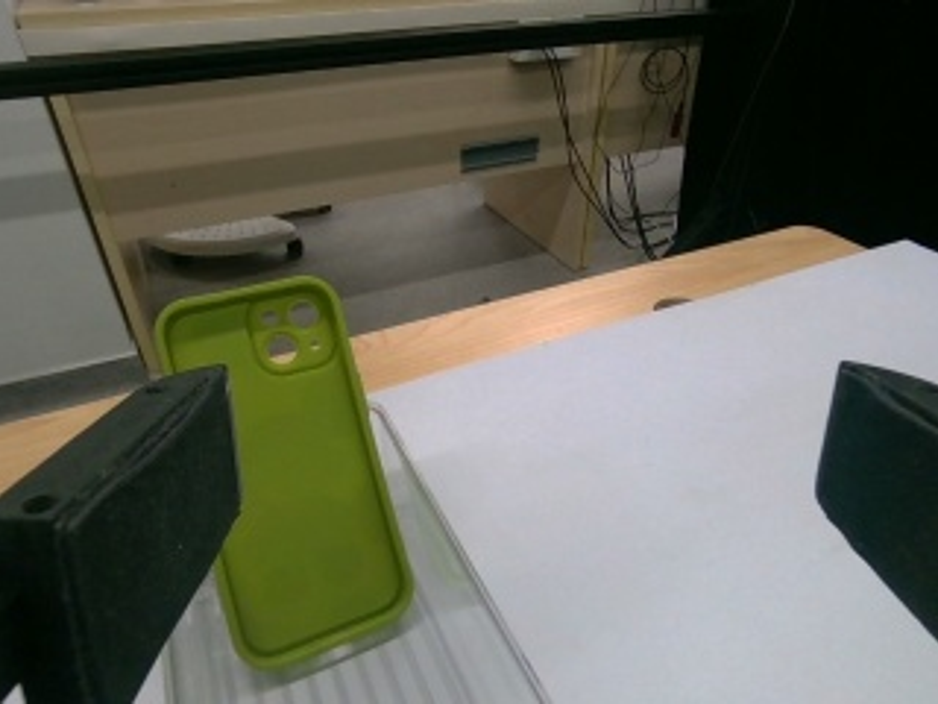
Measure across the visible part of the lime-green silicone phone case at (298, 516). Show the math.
Physical size ≈ 15.4 cm
Edges: (242, 291), (331, 647)
Apparent size = √((331 − 242)² + (647 − 291)²) = 367 px
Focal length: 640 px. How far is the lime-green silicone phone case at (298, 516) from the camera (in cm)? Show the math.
Depth = focal length × physical size / apparent size = 640 × 15.4 / 367 = 26.9 cm
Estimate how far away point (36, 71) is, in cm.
84.2
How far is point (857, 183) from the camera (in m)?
1.353
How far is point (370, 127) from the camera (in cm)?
142.5
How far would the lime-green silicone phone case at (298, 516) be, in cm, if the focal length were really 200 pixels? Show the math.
Depth = focal length × physical size / apparent size = 200 × 15.4 / 367 = 8.4 cm
